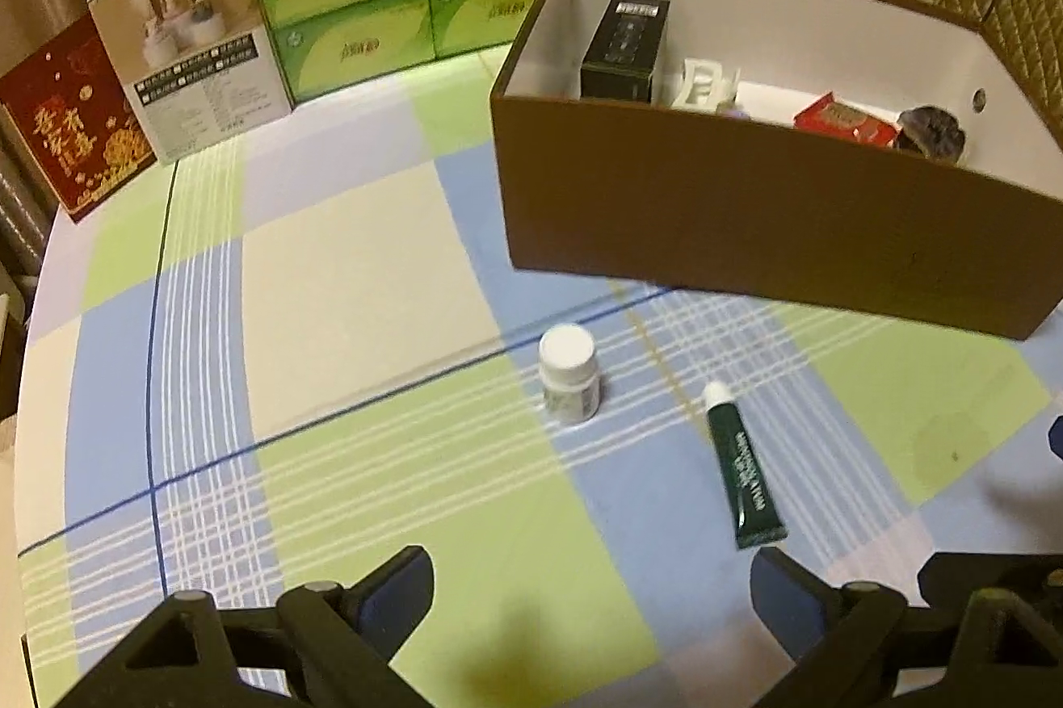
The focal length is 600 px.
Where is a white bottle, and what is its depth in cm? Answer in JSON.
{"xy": [567, 349], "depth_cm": 26.1}
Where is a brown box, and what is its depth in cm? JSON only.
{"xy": [765, 207], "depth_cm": 27.0}
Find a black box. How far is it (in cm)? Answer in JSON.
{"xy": [621, 62], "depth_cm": 31.6}
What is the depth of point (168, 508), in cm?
26.0
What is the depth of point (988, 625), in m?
0.074
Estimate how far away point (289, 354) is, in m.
0.308
